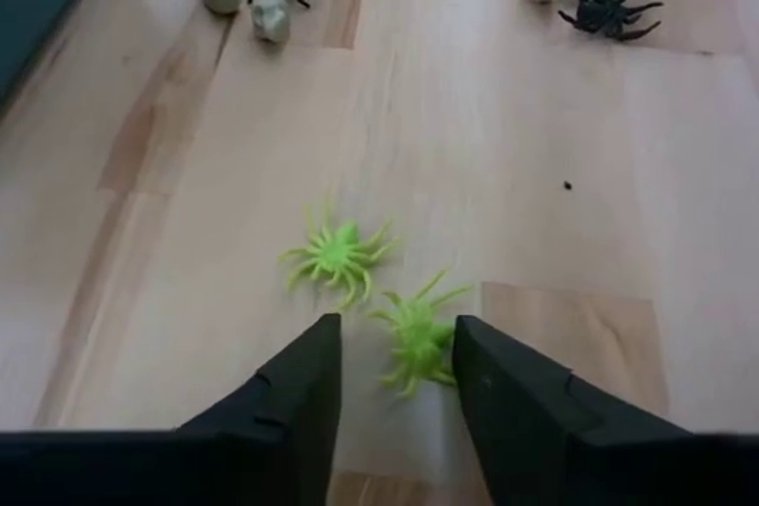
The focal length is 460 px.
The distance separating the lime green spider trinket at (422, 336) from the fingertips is 0.02 m.
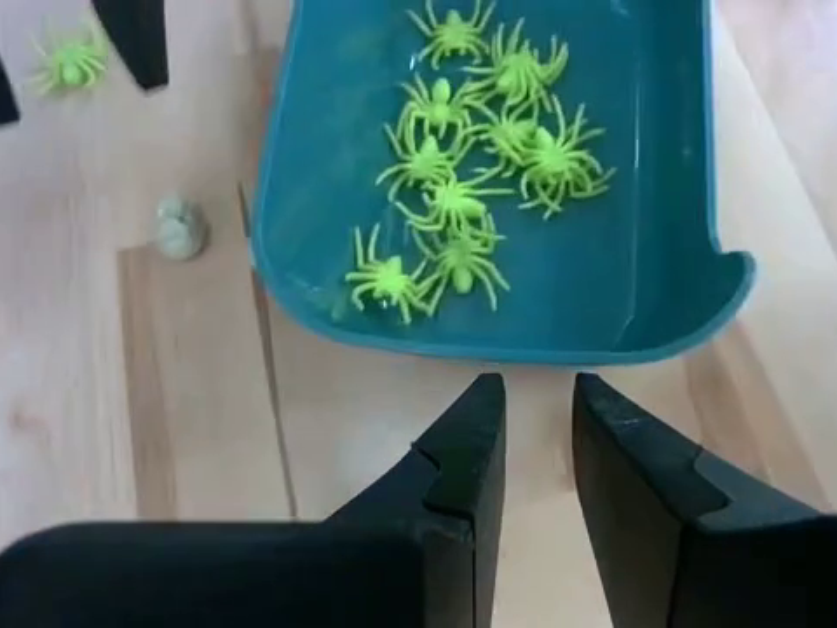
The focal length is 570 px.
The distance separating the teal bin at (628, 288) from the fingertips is 0.07 m.
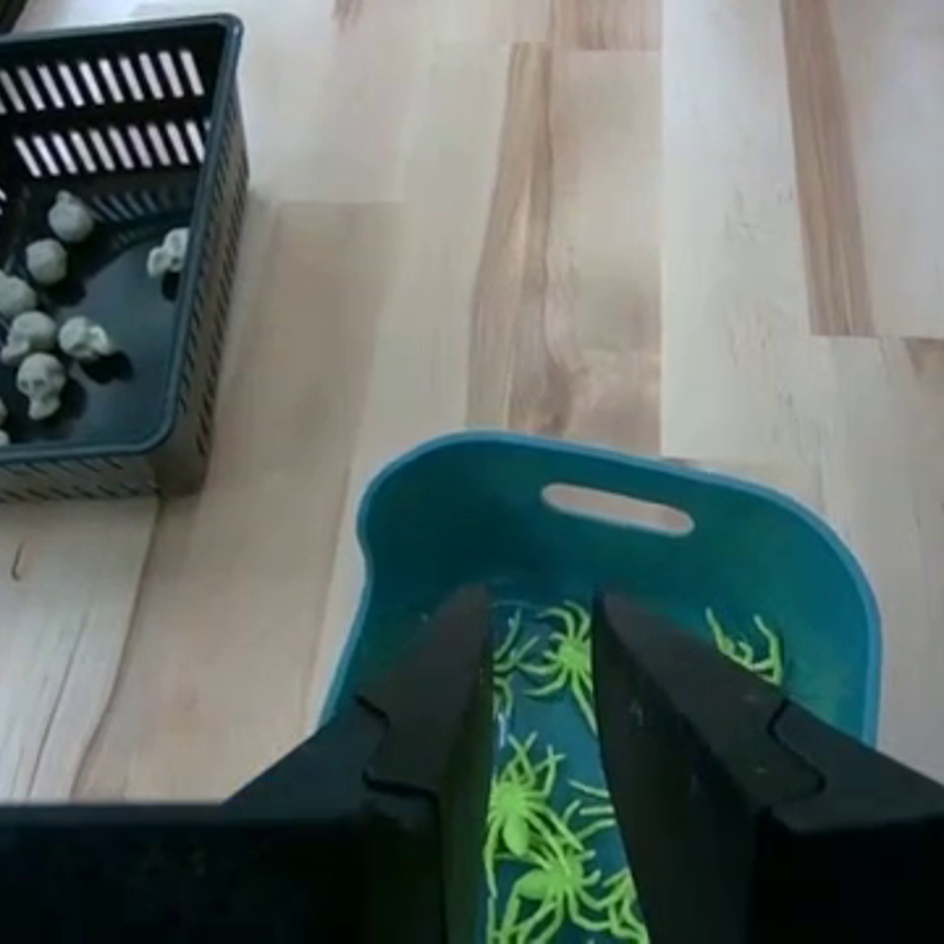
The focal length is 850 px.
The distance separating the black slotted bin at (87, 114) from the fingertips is 0.26 m.
